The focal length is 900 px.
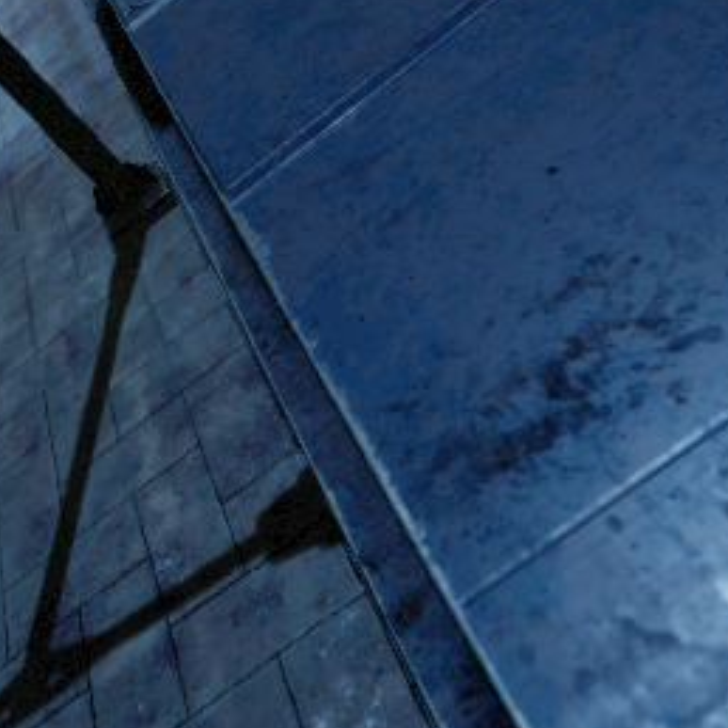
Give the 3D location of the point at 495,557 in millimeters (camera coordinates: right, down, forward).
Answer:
(116, 175, 825)

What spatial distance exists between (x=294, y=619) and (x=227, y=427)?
1.14m

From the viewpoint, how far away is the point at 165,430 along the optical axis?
4.48 metres

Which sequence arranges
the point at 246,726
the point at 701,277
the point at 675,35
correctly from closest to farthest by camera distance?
the point at 701,277, the point at 675,35, the point at 246,726

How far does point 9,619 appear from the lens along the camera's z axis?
13.8 ft

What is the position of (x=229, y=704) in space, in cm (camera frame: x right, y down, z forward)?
(-51, 127, 333)

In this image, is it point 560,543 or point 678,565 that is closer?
point 678,565

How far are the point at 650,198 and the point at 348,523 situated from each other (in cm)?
68

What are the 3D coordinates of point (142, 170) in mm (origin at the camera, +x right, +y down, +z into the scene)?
(-1466, -1264, 5849)

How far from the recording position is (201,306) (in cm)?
496

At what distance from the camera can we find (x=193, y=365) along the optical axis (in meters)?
4.68

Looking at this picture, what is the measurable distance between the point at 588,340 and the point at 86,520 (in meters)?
3.88

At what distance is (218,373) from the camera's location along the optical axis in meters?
4.53

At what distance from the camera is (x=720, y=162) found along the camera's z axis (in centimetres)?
97

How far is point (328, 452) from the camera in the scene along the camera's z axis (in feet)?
4.95

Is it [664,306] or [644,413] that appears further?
[664,306]

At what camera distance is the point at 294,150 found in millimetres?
1420

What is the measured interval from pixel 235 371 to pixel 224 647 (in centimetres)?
145

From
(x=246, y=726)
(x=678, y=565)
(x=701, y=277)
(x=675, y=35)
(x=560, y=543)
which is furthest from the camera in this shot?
(x=246, y=726)

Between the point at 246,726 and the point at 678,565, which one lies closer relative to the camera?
the point at 678,565

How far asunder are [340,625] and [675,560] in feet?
8.87

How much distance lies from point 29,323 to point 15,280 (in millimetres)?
641

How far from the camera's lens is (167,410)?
4.56 metres
